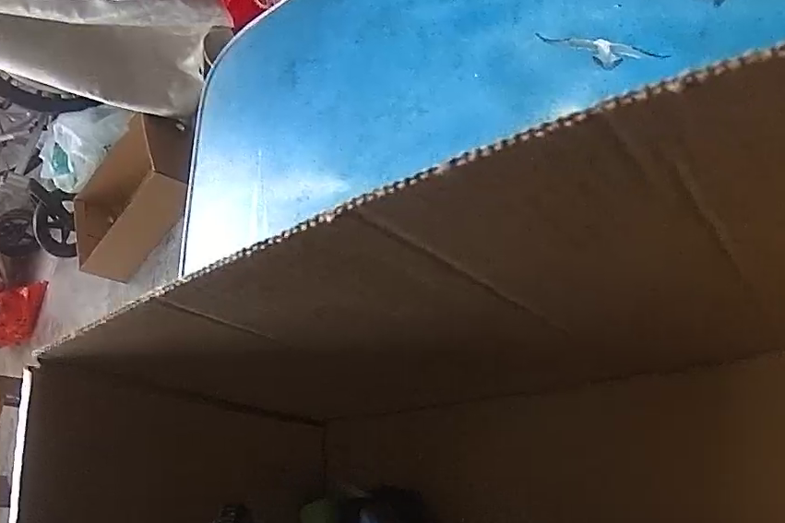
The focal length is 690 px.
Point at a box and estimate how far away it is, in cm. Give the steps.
Pixel: (124, 238)
Endpoints: (82, 269), (184, 129)
Span in pixels = √((184 − 82)² + (269 − 129)²) = 173 px
Physical span ≈ 36.9 cm
Distance = focal length × physical span / span in pixels = 690 × 36.9 / 173 = 147.2 cm
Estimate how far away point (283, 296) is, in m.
0.157
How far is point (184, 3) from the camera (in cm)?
111.9
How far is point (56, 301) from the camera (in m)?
1.800
